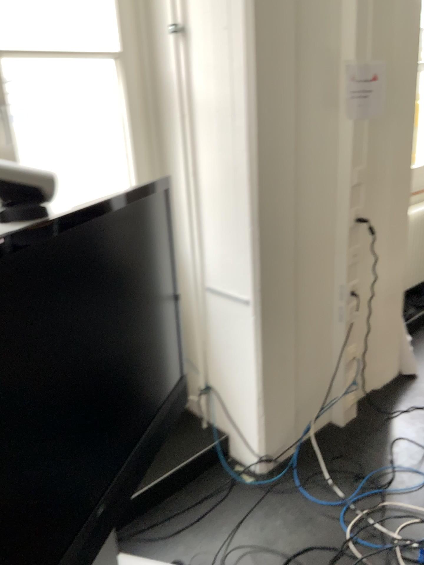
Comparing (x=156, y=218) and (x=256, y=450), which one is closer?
(x=156, y=218)

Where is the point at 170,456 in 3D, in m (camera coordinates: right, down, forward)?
(-0.18, 0.80, 2.10)

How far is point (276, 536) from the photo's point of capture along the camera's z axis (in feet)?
6.10

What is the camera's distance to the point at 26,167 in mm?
953

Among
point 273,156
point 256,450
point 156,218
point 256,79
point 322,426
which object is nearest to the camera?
point 156,218

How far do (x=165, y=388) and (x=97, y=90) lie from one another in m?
1.35

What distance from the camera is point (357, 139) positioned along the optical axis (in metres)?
2.07

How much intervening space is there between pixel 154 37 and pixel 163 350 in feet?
4.11

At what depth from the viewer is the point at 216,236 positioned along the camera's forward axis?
197cm

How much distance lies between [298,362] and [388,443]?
0.62 m

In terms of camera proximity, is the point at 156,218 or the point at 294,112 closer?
the point at 156,218

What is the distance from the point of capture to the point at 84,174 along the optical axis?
2.17 meters

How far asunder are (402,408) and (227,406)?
1.02 meters

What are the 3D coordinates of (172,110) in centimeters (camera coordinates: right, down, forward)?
(-16, -67, 193)

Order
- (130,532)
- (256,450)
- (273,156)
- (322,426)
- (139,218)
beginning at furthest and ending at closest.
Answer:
(322,426) → (256,450) → (130,532) → (273,156) → (139,218)

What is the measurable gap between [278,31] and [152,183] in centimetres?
74

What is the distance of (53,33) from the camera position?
1760 mm

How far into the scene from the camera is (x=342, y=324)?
2297mm

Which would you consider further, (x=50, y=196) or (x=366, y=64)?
(x=366, y=64)

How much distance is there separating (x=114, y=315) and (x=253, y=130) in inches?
34.0

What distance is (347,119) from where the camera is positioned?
199 centimetres

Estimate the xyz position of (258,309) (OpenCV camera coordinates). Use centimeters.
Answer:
(19, 13, 192)

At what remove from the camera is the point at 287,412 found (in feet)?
7.32
